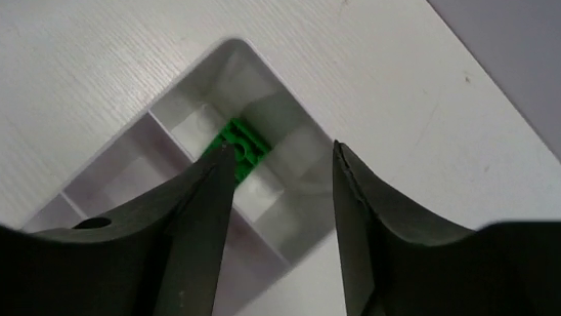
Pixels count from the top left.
1. Sighting down the gripper, is the white divided plastic bin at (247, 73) within 0.01 m of that line? Return a boolean.
false
2. Sighting down the gripper, is the small green plastic brick within 0.046 m of that line? Return a boolean.
false
3. What's the along-axis gap between the gripper tips and the white divided plastic bin?
0.052 m
4. How far ahead of the fingertips is the small green plastic brick, measured along the gripper's pointing direction?
0.061 m
